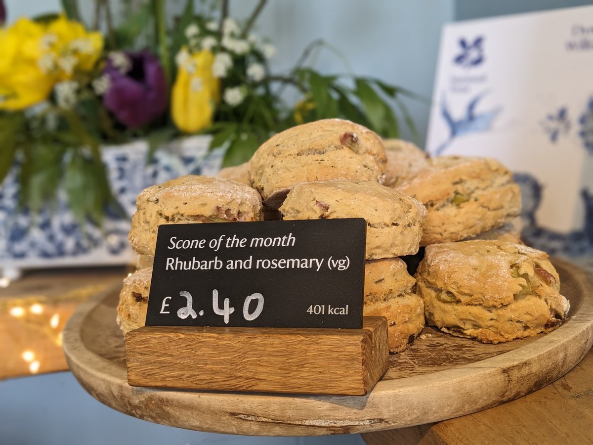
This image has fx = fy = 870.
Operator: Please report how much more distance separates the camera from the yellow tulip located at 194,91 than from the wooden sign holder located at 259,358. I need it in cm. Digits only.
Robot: 30
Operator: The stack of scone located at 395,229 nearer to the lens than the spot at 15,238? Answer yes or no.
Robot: Yes.
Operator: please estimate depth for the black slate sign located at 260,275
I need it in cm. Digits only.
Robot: 37
